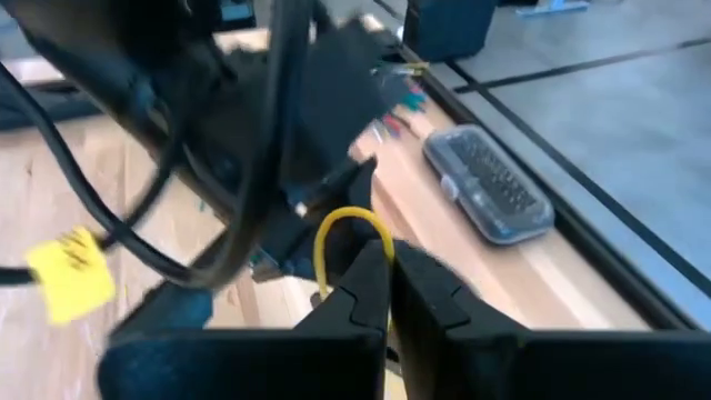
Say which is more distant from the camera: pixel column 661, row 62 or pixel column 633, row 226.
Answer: pixel column 661, row 62
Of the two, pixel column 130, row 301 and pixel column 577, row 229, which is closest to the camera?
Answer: pixel column 130, row 301
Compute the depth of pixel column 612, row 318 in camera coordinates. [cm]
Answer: 31
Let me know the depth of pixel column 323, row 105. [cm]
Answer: 11
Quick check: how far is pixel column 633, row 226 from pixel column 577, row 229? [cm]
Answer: 143
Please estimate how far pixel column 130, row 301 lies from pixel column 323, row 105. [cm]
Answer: 29
